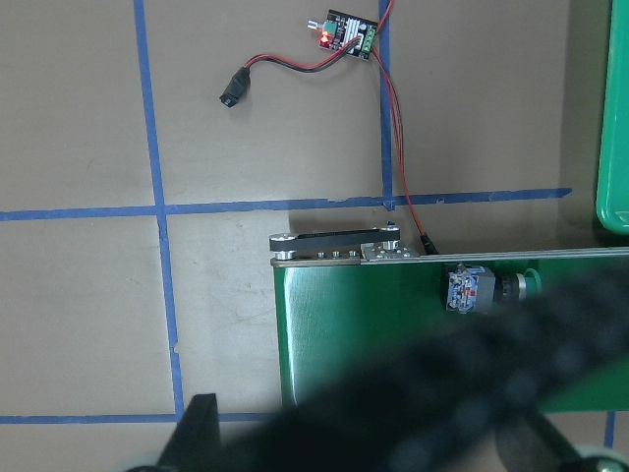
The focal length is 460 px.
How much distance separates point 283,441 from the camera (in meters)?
0.189

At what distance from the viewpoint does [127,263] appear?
49.4 centimetres

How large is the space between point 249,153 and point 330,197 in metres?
0.095

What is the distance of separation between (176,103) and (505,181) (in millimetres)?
344

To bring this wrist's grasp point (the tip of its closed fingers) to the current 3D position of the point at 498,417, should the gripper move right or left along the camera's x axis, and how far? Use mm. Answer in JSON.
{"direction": "right", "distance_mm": 45}

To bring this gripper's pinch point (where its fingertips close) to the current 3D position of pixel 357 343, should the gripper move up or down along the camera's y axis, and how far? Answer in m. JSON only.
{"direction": "down", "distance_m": 0.040}

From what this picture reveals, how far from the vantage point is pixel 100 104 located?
0.467 m

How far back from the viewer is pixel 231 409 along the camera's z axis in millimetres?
518

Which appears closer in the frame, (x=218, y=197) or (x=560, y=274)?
(x=560, y=274)

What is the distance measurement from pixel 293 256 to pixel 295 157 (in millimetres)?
111

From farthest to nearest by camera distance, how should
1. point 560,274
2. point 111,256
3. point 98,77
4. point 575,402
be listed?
1. point 111,256
2. point 98,77
3. point 575,402
4. point 560,274

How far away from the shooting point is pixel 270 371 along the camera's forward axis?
50.8 centimetres

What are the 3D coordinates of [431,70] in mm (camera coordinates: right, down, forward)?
(113, -165, 449)

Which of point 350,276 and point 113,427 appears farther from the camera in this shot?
point 113,427

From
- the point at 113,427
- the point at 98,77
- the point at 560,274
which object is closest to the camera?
the point at 560,274

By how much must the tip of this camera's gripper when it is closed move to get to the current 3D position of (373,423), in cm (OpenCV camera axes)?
(1.3, 2.5, 4.3)

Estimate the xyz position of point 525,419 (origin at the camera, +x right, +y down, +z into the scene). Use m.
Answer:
(0.057, 0.050, 0.125)

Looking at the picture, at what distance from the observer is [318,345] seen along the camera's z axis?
0.423 meters

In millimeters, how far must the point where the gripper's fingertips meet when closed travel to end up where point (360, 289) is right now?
255

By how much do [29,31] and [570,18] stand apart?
534 mm

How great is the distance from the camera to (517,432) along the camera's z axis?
0.129 m

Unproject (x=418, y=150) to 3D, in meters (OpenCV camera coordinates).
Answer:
(0.103, -0.088, 0.463)

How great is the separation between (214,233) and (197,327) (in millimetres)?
108

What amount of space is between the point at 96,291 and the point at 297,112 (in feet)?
0.959

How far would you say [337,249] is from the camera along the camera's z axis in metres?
0.425

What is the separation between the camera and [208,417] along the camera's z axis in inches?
5.29

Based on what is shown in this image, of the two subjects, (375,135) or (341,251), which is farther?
(375,135)
